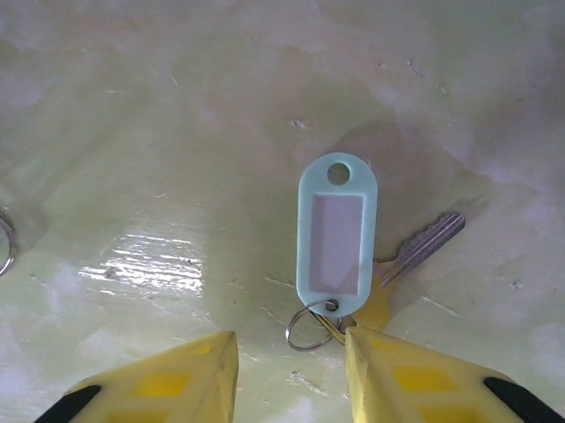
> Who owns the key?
The photo doesn't show who owns it.
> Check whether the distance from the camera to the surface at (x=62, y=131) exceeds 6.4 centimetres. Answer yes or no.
Yes
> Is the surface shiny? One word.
Yes
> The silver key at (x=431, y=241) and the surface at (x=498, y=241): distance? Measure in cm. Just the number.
2.0
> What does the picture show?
A gripper with yellow fingers is above a shiny, marbled greenish surface where a key lies with a pale plastic tag and a metal ring, and part of another ring shows at the left edge.
